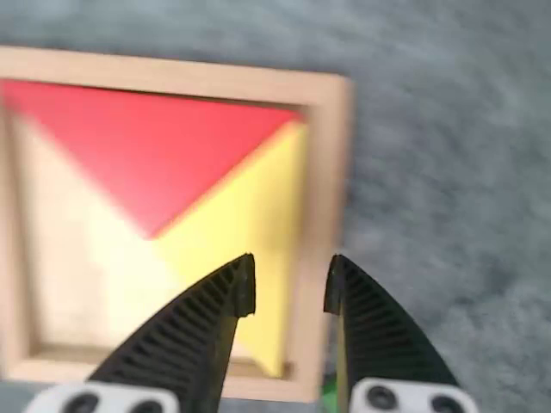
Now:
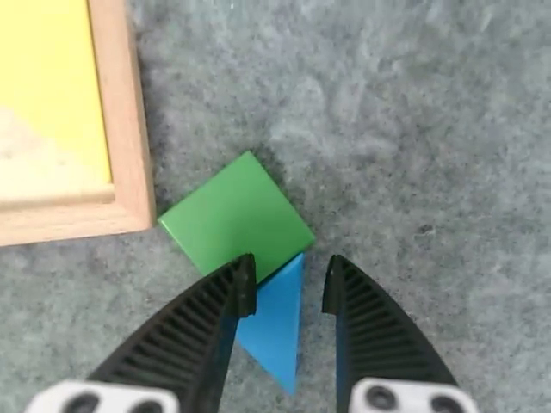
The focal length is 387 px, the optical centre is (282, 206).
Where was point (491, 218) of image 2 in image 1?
out of view
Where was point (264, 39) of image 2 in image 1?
[429, 267]
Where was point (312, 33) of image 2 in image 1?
[470, 269]
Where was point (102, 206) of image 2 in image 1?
[277, 382]
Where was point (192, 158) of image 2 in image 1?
hidden
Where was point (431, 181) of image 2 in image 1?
[533, 392]
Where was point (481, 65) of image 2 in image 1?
out of view
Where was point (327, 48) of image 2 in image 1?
[479, 283]
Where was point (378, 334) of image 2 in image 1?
on the gripper
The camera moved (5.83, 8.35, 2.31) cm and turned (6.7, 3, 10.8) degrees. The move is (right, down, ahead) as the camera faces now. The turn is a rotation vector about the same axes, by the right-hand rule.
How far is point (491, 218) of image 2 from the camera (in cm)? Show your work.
Match in image 1: out of view, so can't triangulate
Estimated depth ≈ 13.5 cm
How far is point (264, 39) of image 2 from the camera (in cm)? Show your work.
Match in image 1: (429, 267)
Lens distortion: small
Without the rotation = (429, 267) rotated by (-6.7, -3, -10.8) degrees = (422, 285)
Parallax in y = 285 - 39 = 246 px
Pixels from centre = 285 - 206 = 79 px
Depth = (focal length × move down - pixels from centre × move ahead) / parallax = (387 × 8.35 - 79 × 2.31) / 246 = (3231.45 - 182.49) / 246 = 3048.96 / 246 = 12.4 cm
